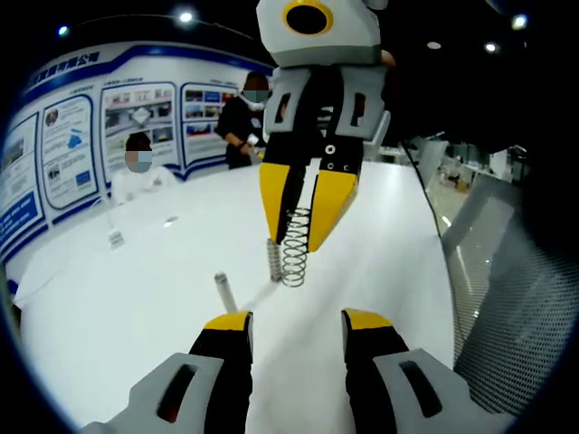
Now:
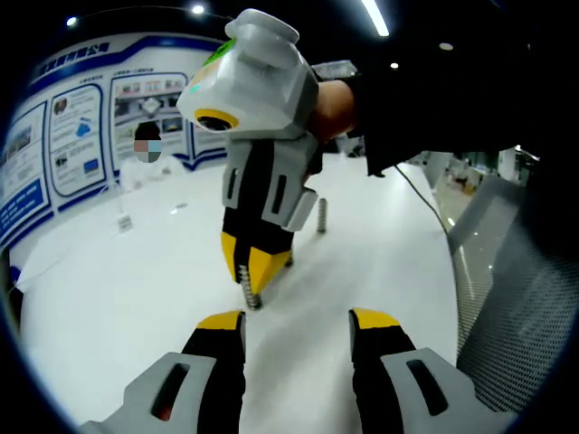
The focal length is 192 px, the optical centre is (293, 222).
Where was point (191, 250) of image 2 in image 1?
[185, 264]
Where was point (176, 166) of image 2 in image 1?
[167, 177]
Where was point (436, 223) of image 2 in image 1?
[431, 224]
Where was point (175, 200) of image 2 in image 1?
[167, 212]
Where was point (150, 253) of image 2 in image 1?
[144, 268]
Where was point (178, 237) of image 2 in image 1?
[172, 250]
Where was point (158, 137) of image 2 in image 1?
[149, 148]
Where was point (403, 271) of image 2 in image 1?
[399, 275]
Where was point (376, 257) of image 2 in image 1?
[371, 262]
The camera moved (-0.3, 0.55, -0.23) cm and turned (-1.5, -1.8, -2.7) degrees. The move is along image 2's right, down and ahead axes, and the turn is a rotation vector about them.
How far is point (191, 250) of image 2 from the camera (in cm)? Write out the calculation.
Same point in image 1: (185, 264)
Lens distortion: too large to triangulate
Depth ≈ 26.6 cm
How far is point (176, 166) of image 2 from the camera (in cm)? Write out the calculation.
Same point in image 1: (167, 177)
Lens distortion: too large to triangulate
Depth ≈ 115.2 cm
